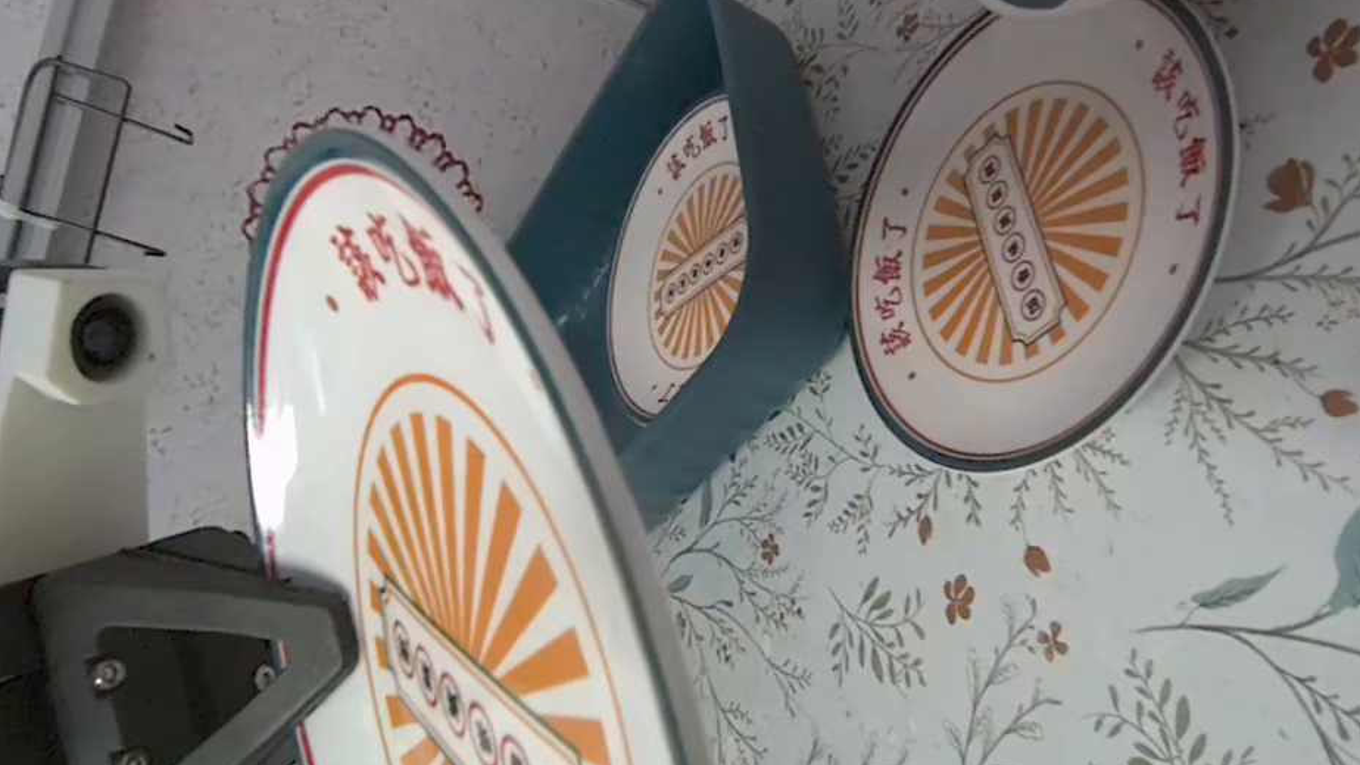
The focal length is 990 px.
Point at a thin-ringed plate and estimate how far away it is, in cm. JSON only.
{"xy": [1053, 177], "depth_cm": 37.4}
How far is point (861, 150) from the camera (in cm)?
49.3
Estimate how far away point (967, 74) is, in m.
0.418
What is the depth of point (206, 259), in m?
0.664
